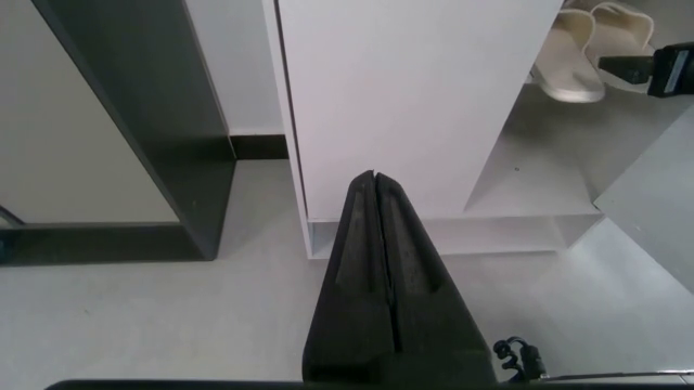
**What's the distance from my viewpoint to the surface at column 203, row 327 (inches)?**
23.3 inches

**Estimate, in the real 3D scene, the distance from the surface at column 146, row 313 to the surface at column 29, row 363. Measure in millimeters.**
178 millimeters

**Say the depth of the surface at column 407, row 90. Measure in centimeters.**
37.9 centimeters

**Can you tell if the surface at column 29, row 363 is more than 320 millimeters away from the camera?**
yes

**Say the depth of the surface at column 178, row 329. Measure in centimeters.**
58.9 centimeters

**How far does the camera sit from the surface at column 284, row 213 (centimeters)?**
72.5 centimeters

